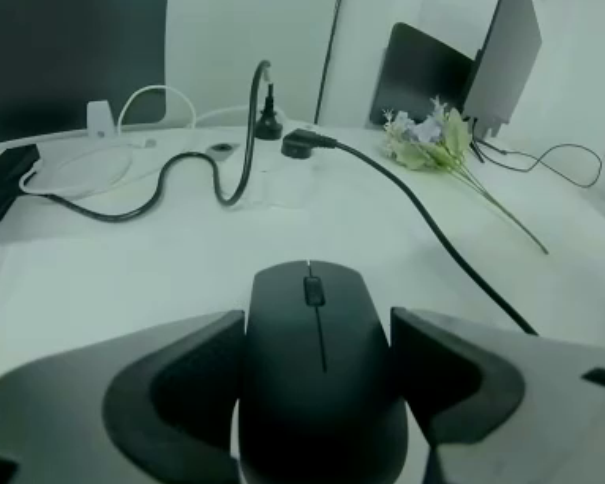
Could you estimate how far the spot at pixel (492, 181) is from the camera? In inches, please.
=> 15.9 inches
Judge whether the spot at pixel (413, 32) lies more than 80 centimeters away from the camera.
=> No
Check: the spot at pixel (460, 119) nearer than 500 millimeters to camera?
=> Yes
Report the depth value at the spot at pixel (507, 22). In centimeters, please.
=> 25.9 centimeters
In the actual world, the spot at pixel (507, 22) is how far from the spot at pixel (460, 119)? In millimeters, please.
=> 295 millimeters
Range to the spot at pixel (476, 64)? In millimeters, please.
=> 312 millimeters
